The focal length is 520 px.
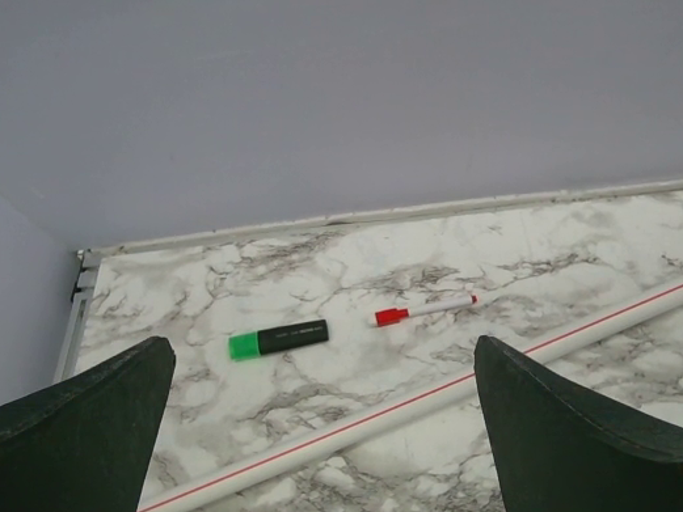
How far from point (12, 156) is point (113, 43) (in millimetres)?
202

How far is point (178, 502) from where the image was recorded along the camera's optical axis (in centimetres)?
46.6

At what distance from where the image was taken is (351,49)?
432 mm

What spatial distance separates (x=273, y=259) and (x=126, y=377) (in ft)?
1.584

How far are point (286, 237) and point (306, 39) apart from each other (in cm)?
24.7

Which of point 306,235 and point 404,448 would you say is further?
point 306,235

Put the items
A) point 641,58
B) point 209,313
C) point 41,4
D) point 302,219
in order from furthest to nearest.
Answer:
point 302,219
point 209,313
point 641,58
point 41,4

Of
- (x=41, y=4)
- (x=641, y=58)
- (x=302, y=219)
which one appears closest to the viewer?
(x=41, y=4)

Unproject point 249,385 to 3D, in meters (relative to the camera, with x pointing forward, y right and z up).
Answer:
(0.523, -0.094, -0.134)

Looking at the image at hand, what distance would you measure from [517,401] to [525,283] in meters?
0.442

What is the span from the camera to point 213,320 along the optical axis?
57.2 cm

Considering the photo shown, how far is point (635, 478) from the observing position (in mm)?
66

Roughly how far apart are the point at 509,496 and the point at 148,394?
9.3 centimetres

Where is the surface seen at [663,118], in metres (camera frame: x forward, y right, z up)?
(0.496, 0.312, 0.133)

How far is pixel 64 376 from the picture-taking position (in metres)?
0.581

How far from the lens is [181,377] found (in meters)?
0.542

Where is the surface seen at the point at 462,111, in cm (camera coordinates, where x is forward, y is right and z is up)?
(49.1, 11.4, 13.6)

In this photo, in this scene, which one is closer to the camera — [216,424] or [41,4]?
[41,4]

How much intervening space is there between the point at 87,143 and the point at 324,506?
420mm

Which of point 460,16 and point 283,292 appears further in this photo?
point 283,292

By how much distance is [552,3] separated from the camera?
15.54 inches

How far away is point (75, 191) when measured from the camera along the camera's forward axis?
1.910 ft

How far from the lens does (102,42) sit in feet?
1.377
